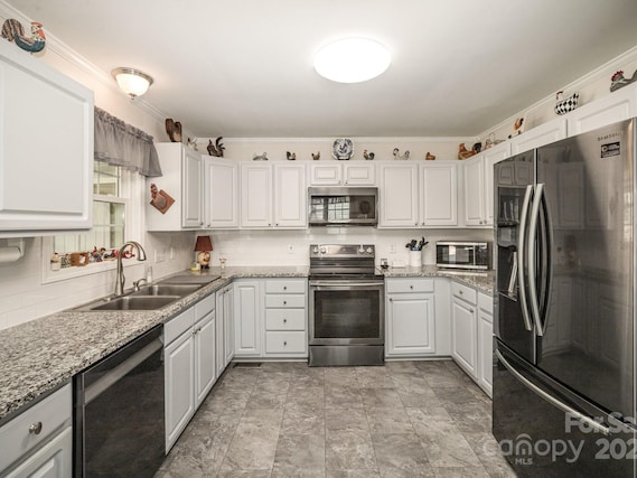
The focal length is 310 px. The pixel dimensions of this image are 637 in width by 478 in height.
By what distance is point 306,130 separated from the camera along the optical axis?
352 cm

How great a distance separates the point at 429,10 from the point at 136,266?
110 inches

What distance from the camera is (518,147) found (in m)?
2.49

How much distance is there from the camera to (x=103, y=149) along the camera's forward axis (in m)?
2.13

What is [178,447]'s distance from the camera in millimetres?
1959

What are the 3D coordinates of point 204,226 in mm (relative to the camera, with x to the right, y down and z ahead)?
(-1200, -130, 3241)

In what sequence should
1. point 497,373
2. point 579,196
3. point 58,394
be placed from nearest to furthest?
point 58,394 → point 579,196 → point 497,373

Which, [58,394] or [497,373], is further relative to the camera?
[497,373]

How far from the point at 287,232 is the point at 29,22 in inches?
106

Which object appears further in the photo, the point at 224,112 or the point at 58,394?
the point at 224,112

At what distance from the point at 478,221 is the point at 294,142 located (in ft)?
7.56

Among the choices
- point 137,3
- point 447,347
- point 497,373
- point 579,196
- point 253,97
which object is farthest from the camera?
point 447,347

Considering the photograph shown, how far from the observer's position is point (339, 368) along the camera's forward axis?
3105mm

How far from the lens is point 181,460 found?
185cm

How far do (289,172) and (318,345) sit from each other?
1923 millimetres

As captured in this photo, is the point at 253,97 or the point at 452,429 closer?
the point at 452,429

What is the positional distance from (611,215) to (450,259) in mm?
2408

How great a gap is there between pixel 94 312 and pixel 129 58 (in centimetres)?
165

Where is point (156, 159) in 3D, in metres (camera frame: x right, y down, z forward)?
(-1.45, -0.71, 2.76)

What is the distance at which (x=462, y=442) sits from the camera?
1978 millimetres

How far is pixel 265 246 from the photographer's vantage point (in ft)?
12.7

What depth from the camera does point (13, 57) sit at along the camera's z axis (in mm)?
1159

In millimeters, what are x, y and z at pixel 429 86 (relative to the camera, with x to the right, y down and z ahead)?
(882, -1210, 2424)
